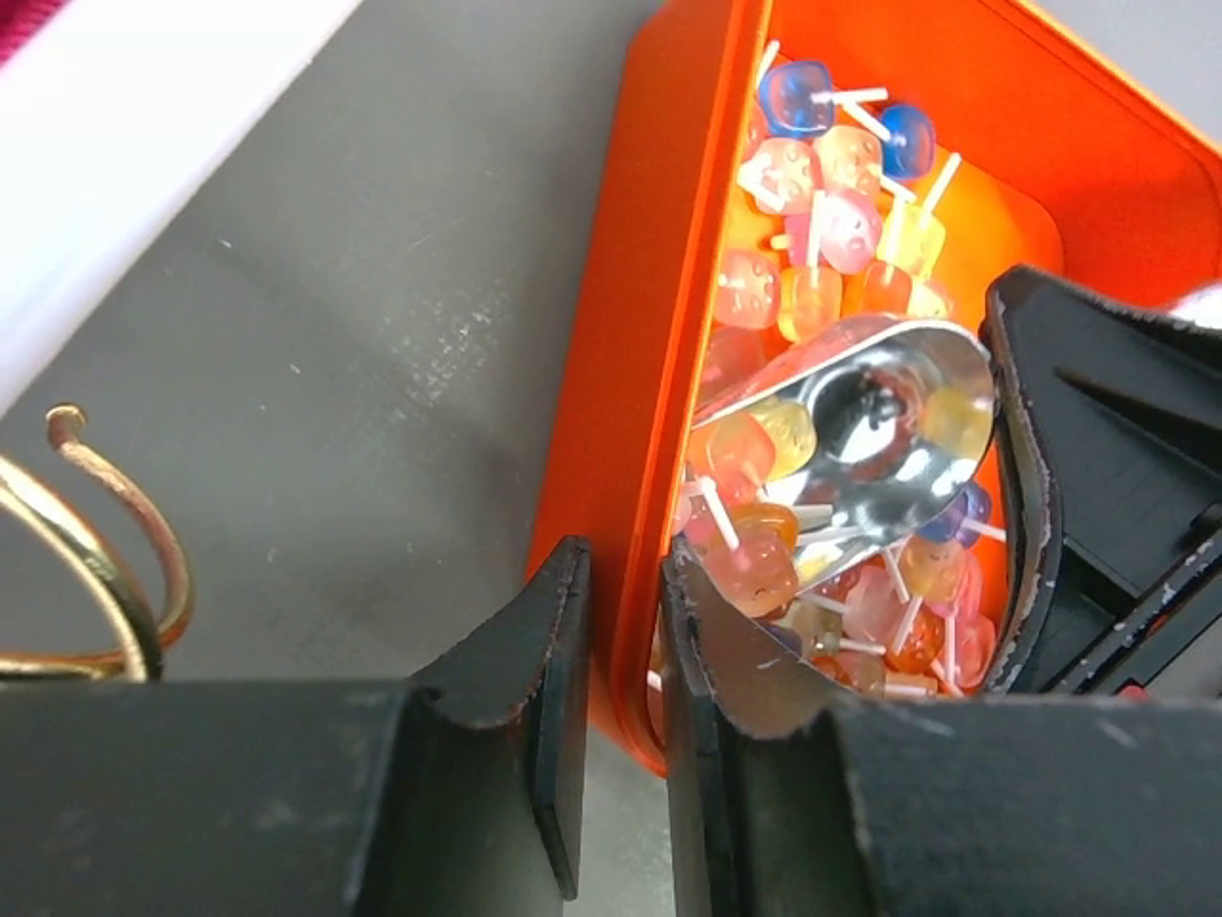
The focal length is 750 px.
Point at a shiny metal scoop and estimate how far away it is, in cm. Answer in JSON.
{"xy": [898, 396], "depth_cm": 19.4}
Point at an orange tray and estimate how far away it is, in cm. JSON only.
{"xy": [1083, 182], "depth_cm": 24.4}
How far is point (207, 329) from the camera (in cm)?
15.0
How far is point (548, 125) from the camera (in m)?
0.183
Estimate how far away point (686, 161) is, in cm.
14.5
